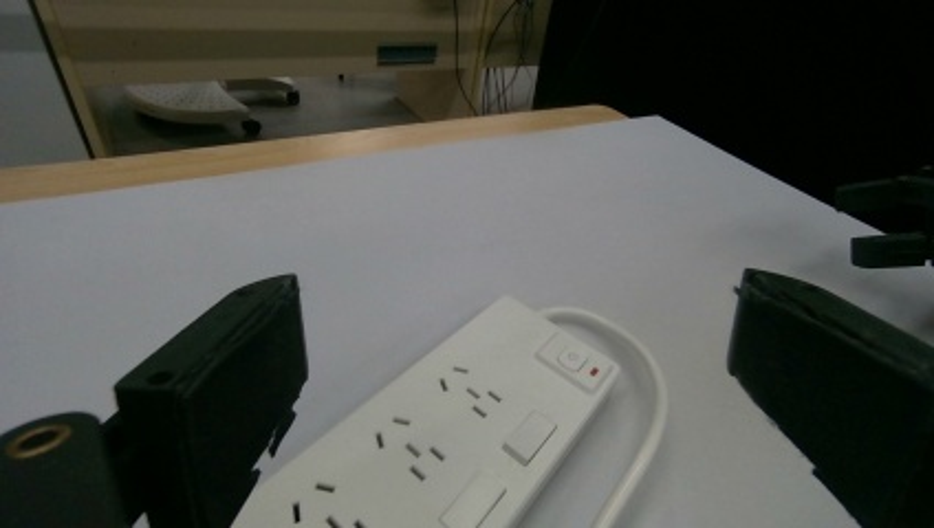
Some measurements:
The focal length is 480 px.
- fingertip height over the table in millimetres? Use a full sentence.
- To bring its tips level with the table, the hand must descend 152 millimeters.
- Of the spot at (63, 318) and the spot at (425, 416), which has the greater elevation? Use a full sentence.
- Of the spot at (63, 318) and the spot at (425, 416), the spot at (425, 416) is higher.
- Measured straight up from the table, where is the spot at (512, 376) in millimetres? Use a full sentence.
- Measured up from the table, the spot at (512, 376) is at 25 millimeters.
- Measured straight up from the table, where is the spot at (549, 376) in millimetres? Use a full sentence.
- Relative to the table, the height of the spot at (549, 376) is 24 millimeters.
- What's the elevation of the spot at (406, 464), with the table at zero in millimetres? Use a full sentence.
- Relative to the table, the height of the spot at (406, 464) is 25 millimeters.
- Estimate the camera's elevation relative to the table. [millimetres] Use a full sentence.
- The camera is 227 millimeters above the table.
